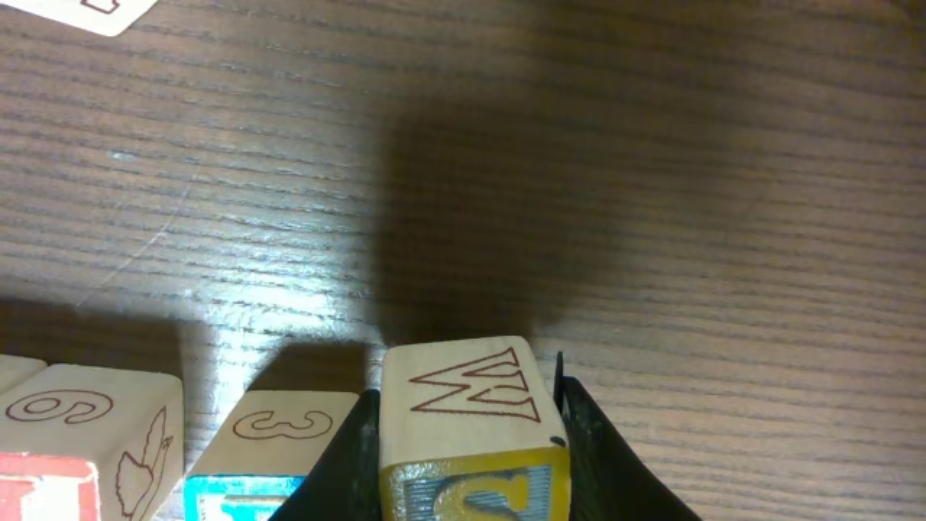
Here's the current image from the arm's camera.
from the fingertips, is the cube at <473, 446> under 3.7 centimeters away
yes
